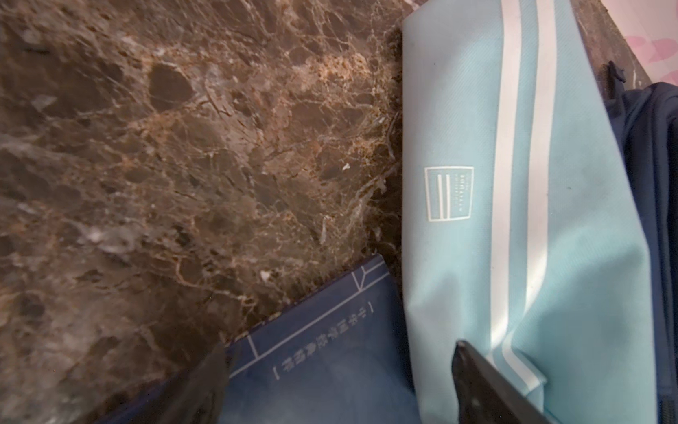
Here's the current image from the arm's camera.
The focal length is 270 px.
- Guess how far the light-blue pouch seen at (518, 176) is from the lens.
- Around 0.123 metres
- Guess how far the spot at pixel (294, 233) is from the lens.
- Around 0.124 metres
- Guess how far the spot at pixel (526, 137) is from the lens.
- Around 0.122 metres
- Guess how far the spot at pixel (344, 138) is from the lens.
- Around 0.138 metres
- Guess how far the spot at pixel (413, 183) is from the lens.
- Around 0.127 metres
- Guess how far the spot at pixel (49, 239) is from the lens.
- Around 0.089 metres
